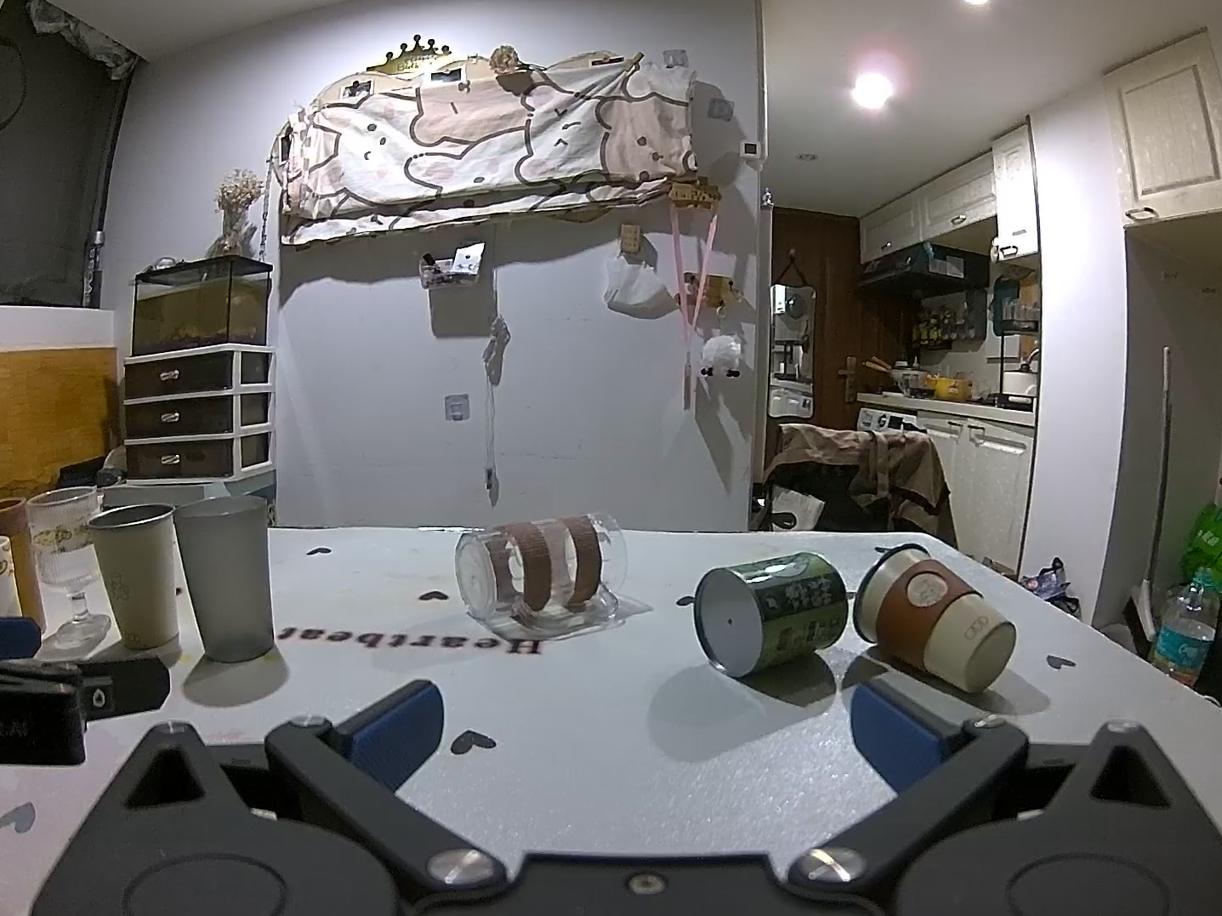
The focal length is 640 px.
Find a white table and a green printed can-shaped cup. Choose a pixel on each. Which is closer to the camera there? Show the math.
White table: at (605, 747), depth ≈ 32.5 cm
Green printed can-shaped cup: at (771, 612), depth ≈ 38.3 cm
Depths: 32.5 < 38.3
Closer to the camera: white table
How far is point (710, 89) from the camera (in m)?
1.17
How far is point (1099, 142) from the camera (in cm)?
121.0
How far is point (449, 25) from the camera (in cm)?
108.7
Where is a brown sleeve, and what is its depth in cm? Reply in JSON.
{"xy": [929, 613], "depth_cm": 38.3}
